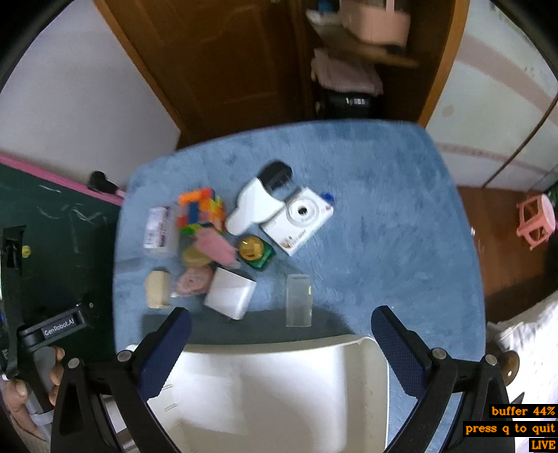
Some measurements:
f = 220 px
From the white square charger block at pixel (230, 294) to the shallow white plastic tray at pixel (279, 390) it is 15 cm.
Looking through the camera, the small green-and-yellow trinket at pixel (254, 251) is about 26 cm away.
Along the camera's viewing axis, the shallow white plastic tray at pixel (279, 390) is 25 cm out.
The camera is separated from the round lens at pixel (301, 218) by 28 cm.
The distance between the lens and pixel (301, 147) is 34 cm.
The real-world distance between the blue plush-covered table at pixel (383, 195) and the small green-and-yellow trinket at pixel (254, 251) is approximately 21 cm.
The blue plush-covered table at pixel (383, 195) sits 30 cm from the camera.
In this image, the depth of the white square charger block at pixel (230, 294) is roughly 26 cm.
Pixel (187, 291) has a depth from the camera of 29 cm.
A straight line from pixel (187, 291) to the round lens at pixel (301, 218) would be 19 cm long.
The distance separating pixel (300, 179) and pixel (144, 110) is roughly 114 cm.
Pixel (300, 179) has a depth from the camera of 32 cm.
